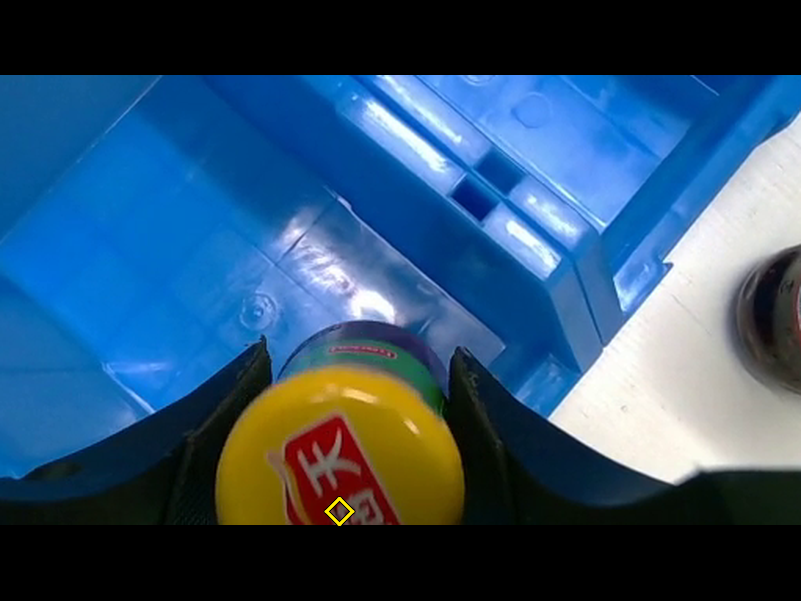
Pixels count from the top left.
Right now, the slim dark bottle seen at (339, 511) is 2.5 inches from the gripper tips.
